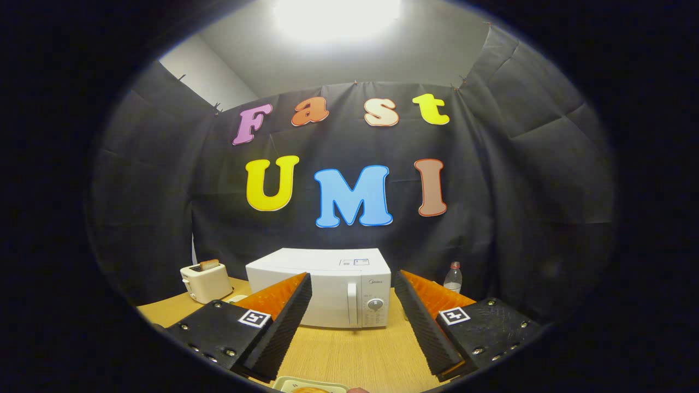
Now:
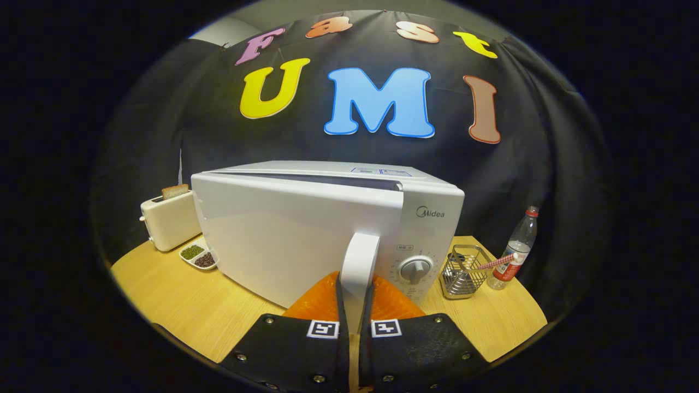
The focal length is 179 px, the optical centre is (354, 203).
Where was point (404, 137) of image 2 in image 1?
[372, 226]
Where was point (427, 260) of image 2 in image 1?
[379, 300]
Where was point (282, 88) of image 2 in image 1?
[281, 185]
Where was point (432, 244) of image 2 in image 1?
[379, 293]
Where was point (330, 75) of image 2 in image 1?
[315, 176]
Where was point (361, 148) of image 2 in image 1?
[343, 235]
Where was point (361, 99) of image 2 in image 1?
[340, 198]
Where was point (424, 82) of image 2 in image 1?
[384, 178]
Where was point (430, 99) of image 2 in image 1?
[388, 192]
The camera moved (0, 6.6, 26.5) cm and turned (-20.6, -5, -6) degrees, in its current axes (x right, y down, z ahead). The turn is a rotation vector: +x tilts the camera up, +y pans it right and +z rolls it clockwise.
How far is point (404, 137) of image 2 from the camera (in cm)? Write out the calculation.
Match in image 1: (372, 226)
Lens distortion: too large to triangulate
Depth by eye ≈ 48.0 cm
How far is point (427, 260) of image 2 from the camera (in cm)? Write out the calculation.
Match in image 1: (379, 300)
Lens distortion: too large to triangulate
Depth by eye ≈ 17.9 cm
